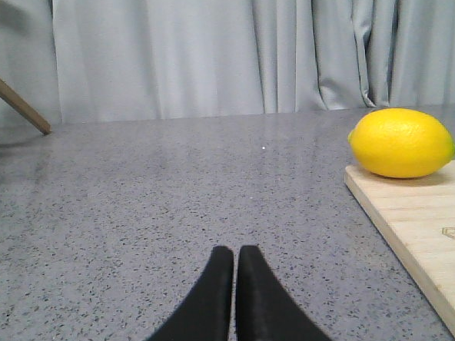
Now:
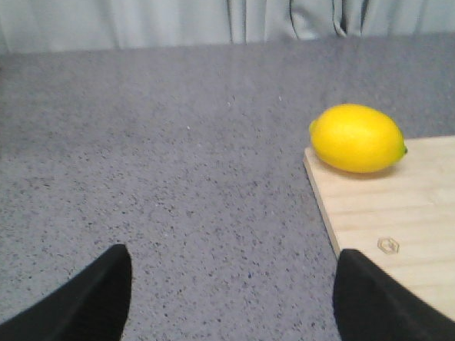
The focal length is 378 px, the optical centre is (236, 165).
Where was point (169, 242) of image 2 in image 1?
[200, 240]
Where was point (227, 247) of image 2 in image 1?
[264, 245]
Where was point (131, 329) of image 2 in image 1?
[153, 310]
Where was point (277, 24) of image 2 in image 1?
[307, 97]
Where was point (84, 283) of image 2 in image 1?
on the gripper
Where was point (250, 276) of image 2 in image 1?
[292, 268]
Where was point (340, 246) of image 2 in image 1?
[398, 234]
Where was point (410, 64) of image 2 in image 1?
[444, 122]
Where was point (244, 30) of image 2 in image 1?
[276, 102]
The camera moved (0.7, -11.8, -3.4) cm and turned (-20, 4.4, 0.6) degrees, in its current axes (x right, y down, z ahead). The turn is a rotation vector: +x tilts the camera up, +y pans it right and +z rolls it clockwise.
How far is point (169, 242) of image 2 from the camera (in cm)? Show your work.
Same point in image 1: (200, 240)
Lens distortion: small
Corrected for the turn = (200, 240) rotated by (20, -4.4, -0.6) degrees = (171, 107)
Shift in y = 107 - 242 = -135 px
Pixels from centre = 107 - 165 = -58 px
Depth = (focal length * move down - pixels from centre * move ahead) / shift = (378 * (-11.8) - (-58) * (-3.4)) / (-135) = (-4460.4 - 197.2) / (-135) = -4657.6 / (-135) = 34.5 cm
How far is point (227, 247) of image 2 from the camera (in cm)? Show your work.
Same point in image 1: (264, 245)
Lens distortion: small
Corrected for the turn = (264, 245) rotated by (20, -4.4, -0.6) degrees = (235, 111)
Shift in y = 111 - 247 = -136 px
Pixels from centre = 111 - 165 = -54 px
Depth = (focal length * move down - pixels from centre * move ahead) / shift = (378 * (-11.8) - (-54) * (-3.4)) / (-136) = (-4460.4 - 183.6) / (-136) = -4644 / (-136) = 34.1 cm
